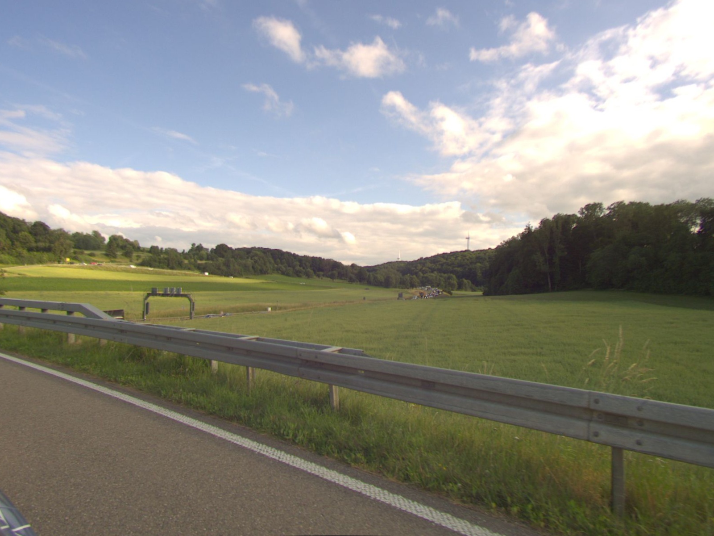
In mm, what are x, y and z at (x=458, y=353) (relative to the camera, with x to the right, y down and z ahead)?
(9136, 7593, 40890)

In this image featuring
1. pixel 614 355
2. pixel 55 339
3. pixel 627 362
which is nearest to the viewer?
pixel 55 339

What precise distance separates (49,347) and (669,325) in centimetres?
7550

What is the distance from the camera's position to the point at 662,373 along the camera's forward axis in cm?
3261

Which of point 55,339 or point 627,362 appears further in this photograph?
point 627,362

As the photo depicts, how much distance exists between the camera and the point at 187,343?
46.6 m

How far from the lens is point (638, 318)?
7433 centimetres

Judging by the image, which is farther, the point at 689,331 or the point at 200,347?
the point at 689,331

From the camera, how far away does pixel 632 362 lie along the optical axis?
3669cm

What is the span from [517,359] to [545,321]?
117ft

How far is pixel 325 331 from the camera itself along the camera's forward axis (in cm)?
5685

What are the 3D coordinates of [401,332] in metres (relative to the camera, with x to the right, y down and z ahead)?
(5.66, 8.00, 57.39)

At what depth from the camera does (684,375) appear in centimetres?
3259

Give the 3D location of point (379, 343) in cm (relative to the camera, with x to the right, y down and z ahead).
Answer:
(232, 786, 4789)

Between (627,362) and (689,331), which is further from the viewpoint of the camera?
(689,331)

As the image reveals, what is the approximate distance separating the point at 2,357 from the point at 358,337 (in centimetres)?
4388

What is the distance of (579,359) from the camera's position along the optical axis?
125 ft

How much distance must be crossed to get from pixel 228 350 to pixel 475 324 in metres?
38.5

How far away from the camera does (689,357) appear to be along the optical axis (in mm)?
39506

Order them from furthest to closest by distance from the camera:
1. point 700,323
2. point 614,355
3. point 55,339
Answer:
point 700,323
point 614,355
point 55,339

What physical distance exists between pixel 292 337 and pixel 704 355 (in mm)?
39856

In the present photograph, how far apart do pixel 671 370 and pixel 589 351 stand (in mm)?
8969

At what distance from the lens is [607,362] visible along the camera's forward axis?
36139 mm
